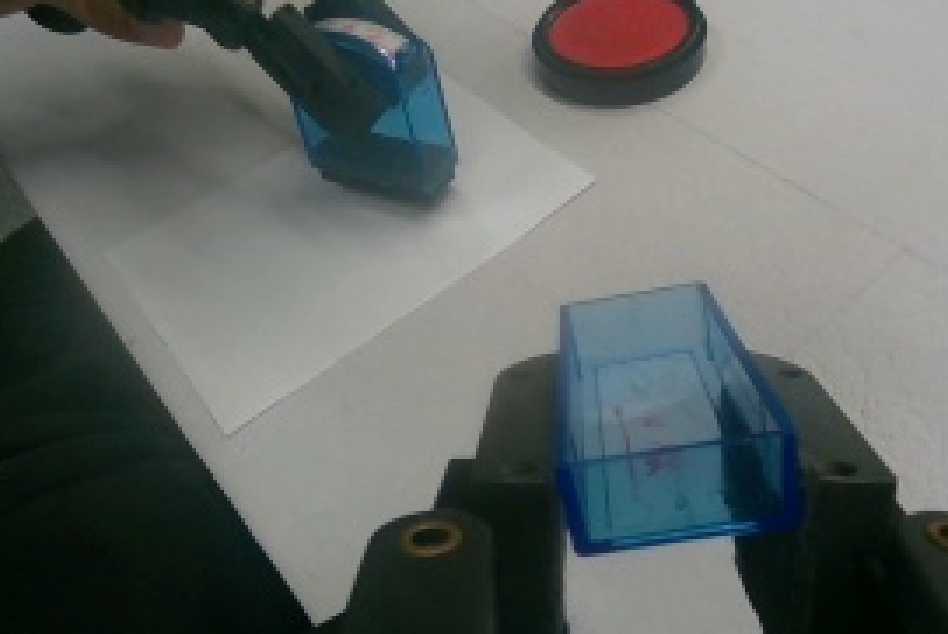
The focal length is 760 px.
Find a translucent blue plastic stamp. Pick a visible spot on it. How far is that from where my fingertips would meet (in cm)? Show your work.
Where the fingertips would meet: pixel (639, 432), depth: about 11.2 cm
Translucent blue plastic stamp: pixel (397, 159), depth: about 25.1 cm
Forward = object depth - fingertip depth = 25.1 - 11.2 = 13.9 cm
Right of the fingertips: about -6.9 cm
Down from the fingertips: about -8.0 cm
Total distance = sqrt(forward^2 + right^2 + down^2) = sqrt(13.9^2 + (-6.9)^2 + (-8.0)^2) = 17.5 cm
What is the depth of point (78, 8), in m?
0.244
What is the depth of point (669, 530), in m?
0.077
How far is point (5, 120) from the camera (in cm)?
32.5
